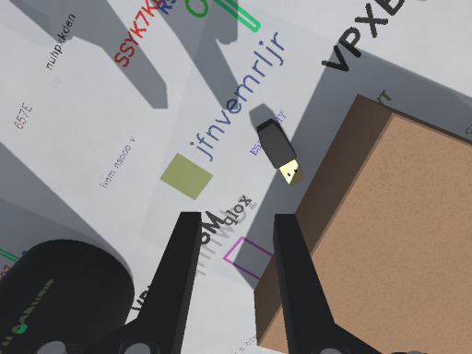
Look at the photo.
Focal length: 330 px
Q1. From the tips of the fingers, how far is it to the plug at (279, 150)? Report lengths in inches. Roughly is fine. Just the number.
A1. 2

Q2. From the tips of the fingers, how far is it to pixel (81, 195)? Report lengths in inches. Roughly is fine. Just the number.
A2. 4

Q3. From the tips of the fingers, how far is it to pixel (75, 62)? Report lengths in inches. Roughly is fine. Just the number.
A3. 4

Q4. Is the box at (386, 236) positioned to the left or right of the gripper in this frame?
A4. right

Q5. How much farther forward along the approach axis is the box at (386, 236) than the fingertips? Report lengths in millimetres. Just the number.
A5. 19

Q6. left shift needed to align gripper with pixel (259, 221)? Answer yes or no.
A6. no

